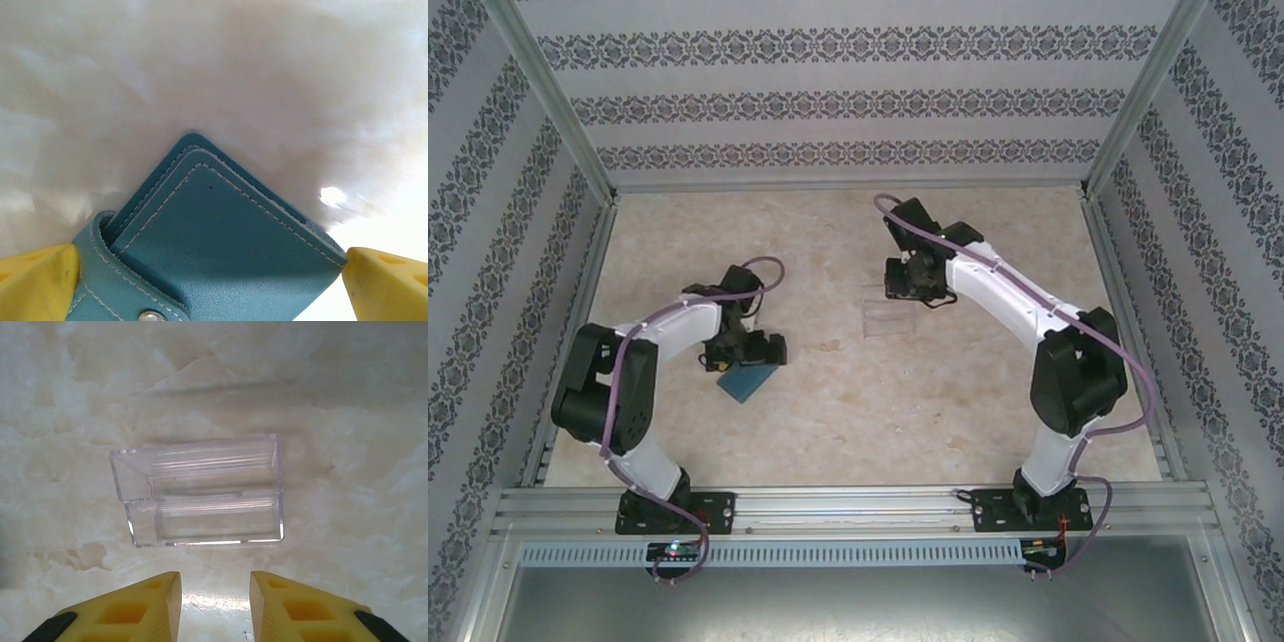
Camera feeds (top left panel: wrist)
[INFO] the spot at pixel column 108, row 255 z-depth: 3.1 in
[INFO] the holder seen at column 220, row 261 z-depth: 3.2 in
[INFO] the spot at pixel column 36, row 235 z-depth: 3.7 in
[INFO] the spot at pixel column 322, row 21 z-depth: 3.0 in
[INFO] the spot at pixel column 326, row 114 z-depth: 3.4 in
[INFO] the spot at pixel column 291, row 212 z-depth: 3.9 in
